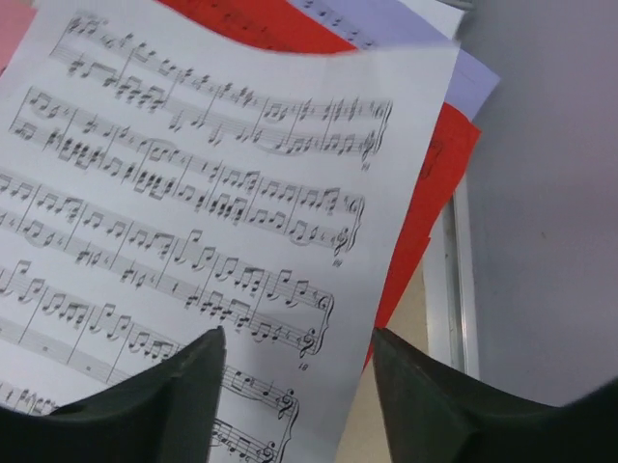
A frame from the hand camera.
Guess how far the spot at (x=106, y=95) is from the lens. Give it in inches. About 8.2 inches
At what distance from the camera does the spot at (x=588, y=114) appear (inches)? About 8.3 inches
Give me the range from the camera to the spot at (x=44, y=374). Give it in inches. About 7.4 inches
If you measured straight from the spot at (x=44, y=374) to the spot at (x=405, y=131) with a ruler, what would you get (inches)? About 8.6 inches
Check if the spot at (x=59, y=36) is closer to camera than the spot at (x=526, y=242). Write 1 for yes and 0 for no. 1
Find the distance between the spot at (x=405, y=131) and the camera. Give it in inches. About 9.4 inches
What is the distance between the camera and the spot at (x=531, y=122) (inches)? About 9.7 inches
Estimate, in the real 3D scene, the distance from the spot at (x=531, y=122) to the spot at (x=59, y=36). Give it in inches. About 10.2 inches
